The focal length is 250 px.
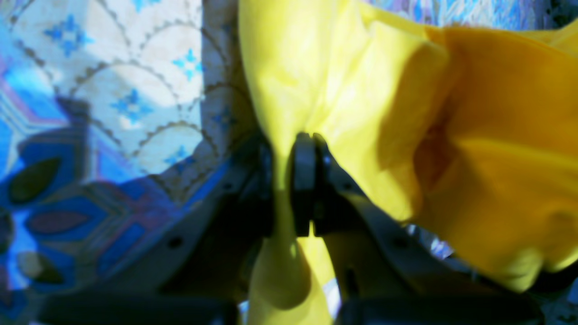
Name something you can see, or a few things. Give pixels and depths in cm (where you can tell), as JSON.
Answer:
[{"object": "patterned tablecloth", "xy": [112, 90], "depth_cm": 8.4}, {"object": "T-shirt", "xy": [407, 112]}]

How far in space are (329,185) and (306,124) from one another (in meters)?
0.031

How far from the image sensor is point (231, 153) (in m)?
0.119

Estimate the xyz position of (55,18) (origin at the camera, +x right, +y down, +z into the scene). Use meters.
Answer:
(-0.071, -0.044, 0.072)

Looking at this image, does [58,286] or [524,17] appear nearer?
[58,286]

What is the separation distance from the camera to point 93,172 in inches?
3.35

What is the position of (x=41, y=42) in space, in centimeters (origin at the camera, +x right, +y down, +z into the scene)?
(-7.5, -3.6, 7.1)

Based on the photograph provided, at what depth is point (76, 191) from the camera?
8.3 centimetres

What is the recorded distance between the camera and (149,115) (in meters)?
0.093

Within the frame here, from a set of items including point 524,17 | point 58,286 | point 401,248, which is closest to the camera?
point 401,248

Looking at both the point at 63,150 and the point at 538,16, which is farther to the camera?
the point at 538,16

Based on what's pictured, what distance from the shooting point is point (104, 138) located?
85 mm

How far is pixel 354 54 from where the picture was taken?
0.137 metres

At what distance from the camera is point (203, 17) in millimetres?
98

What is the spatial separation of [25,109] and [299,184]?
3.45 inches

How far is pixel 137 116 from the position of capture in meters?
0.090

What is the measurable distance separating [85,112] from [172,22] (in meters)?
0.045

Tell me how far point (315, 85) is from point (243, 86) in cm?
3.5
